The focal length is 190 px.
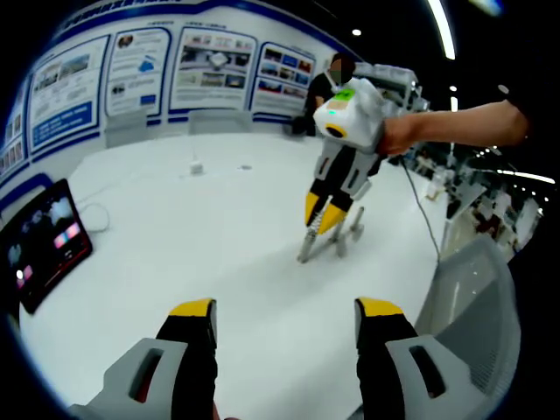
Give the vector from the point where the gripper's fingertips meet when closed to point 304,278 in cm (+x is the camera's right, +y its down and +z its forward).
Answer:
(2.8, 3.7, 14.6)

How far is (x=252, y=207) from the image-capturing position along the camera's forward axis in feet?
1.295

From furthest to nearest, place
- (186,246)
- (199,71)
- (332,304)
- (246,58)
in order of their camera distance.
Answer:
(246,58), (199,71), (186,246), (332,304)

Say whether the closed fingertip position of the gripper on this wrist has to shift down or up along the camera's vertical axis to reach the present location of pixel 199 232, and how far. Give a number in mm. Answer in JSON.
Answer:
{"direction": "up", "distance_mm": 27}

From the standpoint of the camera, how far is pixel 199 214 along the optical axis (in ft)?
1.112

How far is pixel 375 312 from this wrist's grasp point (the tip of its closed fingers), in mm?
58

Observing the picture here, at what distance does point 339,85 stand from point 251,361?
5.685 feet

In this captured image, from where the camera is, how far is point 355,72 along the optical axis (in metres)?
1.945

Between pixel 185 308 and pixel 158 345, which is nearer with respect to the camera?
pixel 158 345

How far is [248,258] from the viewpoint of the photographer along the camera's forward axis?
0.274m

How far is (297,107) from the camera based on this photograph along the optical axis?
2478mm

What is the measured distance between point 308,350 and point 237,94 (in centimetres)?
241.1

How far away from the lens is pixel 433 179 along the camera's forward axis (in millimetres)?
762

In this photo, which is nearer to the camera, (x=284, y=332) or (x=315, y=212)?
(x=284, y=332)

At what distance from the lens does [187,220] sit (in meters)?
0.316

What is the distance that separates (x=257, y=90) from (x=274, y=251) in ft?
7.783

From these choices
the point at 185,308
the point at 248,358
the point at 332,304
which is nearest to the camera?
the point at 185,308

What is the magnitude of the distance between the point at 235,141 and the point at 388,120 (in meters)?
0.812

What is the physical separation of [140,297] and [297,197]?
1.331 feet

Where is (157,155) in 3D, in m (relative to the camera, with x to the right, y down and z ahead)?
(-0.481, -0.226, 0.573)

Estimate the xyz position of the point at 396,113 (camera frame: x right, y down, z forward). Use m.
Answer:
(1.638, -1.449, 2.013)

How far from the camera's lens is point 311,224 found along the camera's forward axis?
0.264 m

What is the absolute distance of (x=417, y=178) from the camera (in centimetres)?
122.2

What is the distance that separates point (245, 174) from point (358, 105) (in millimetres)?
421

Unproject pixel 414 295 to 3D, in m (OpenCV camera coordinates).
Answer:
(0.239, 0.148, 0.252)

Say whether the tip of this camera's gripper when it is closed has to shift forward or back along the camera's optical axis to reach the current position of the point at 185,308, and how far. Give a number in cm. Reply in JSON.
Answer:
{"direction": "back", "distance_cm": 3.7}

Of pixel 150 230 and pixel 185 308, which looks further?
pixel 150 230
